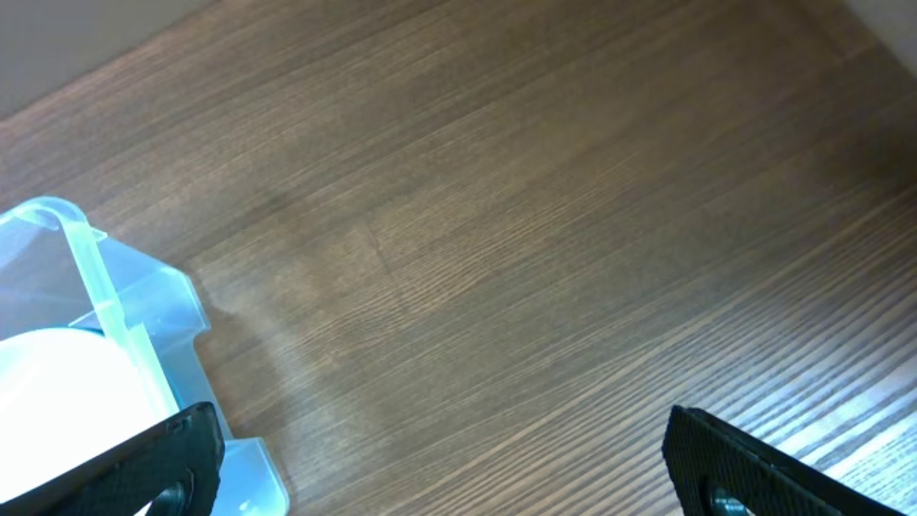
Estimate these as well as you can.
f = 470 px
| fingertips to the container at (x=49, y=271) | 15.2 inches |
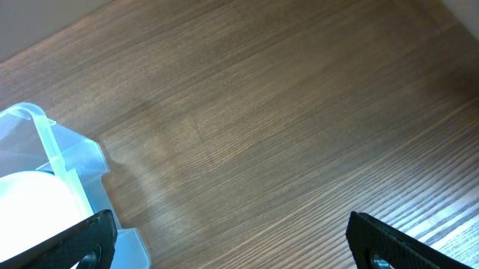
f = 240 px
| fingertips to the container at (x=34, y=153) | 16.1 inches |
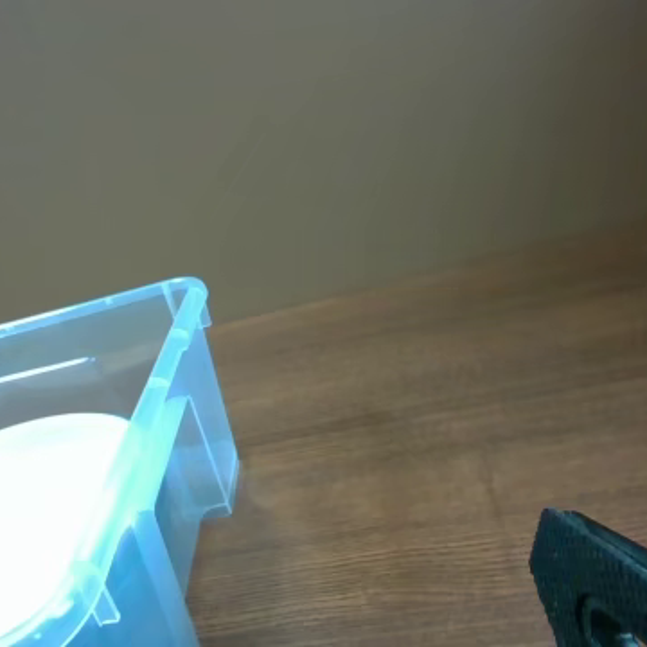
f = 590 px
| fingertips to the container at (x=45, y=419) | 13.5 inches |
